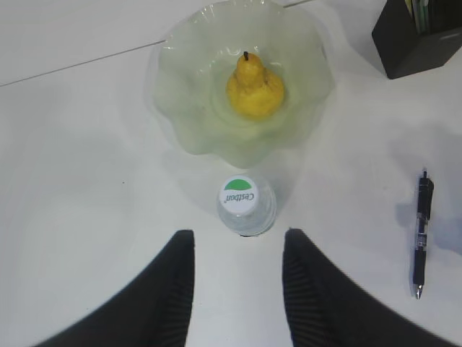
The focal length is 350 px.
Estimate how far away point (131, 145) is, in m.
0.490
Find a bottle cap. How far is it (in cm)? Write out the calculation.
Position in the image: (240, 191)
Edge pixels: (219, 195), (258, 195)
Size in pixels = 258 - 219 = 39 px
Actual size ≈ 3.0 cm
Depth = focal length * actual size / size in pixels = 350 * 3.0 / 39 = 26.9 cm
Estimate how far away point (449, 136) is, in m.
0.445
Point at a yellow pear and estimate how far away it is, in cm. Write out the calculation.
Position in the image: (254, 87)
Edge pixels: (234, 71), (275, 111)
Size in pixels = sqrt((275 - 234)^2 + (111 - 71)^2) = 57 px
Actual size ≈ 7.0 cm
Depth = focal length * actual size / size in pixels = 350 * 7.0 / 57 = 43.0 cm
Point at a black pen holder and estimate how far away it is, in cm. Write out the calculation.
Position in the image: (408, 52)
Edge pixels: (373, 30), (448, 59)
Size in pixels = sqrt((448 - 373)^2 + (59 - 30)^2) = 80 px
Actual size ≈ 9.8 cm
Depth = focal length * actual size / size in pixels = 350 * 9.8 / 80 = 42.9 cm
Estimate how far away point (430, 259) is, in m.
0.416
